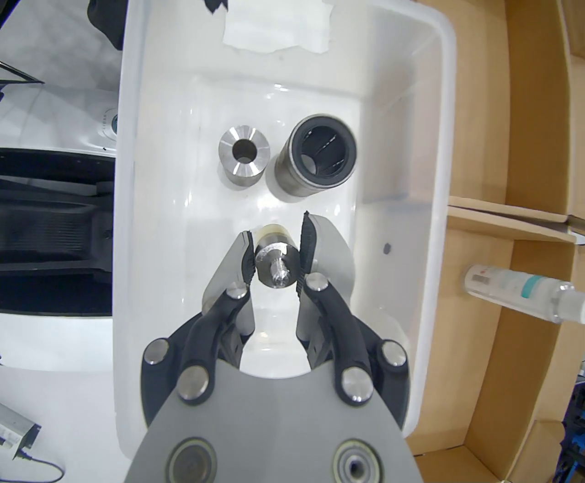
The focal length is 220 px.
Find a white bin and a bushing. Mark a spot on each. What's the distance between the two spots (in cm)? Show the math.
White bin: at (412, 219), depth: about 15.6 cm
Bushing: at (243, 156), depth: about 17.3 cm
Offset across the image: about 13.6 cm
Depth offset = 17.3 - 15.6 = 1.7 cm
Total distance = sqrt(offset across the image^2 + depth offset^2) = sqrt(13.6^2 + 1.7^2) = 13.7 cm
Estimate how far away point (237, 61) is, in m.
0.18
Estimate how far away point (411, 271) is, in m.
0.15
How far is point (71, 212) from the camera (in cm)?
44.1
